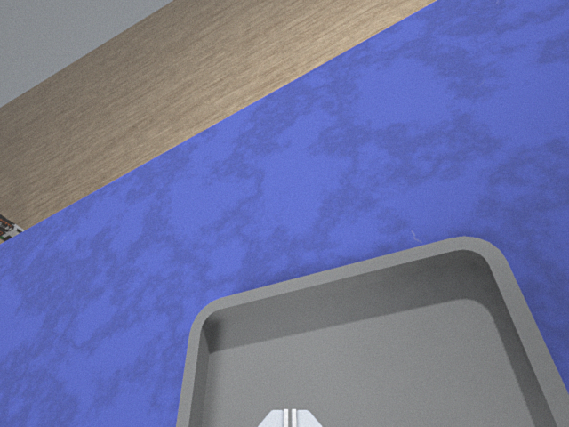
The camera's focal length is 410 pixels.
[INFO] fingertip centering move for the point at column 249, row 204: 0.025 metres left and 0.053 metres up
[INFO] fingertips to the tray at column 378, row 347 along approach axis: 0.048 metres
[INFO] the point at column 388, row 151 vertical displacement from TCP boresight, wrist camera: 0.084 metres up
